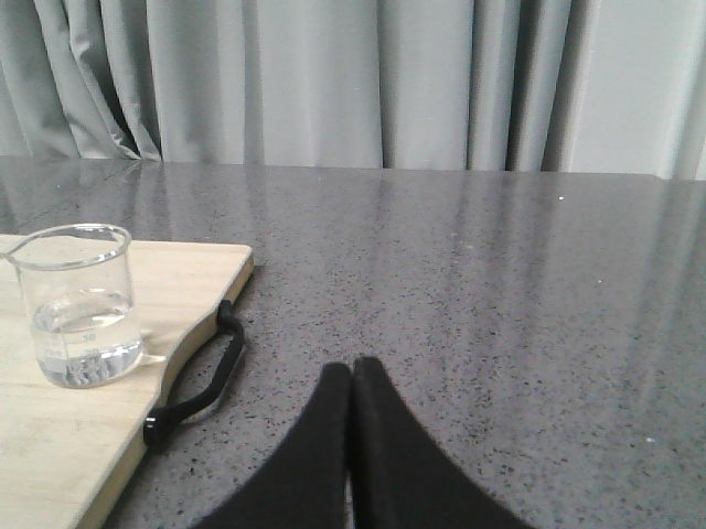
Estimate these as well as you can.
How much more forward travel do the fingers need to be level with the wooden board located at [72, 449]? 7.1 cm.
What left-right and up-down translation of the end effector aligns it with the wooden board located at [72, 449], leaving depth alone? Left: 10.8 cm, down: 7.2 cm.
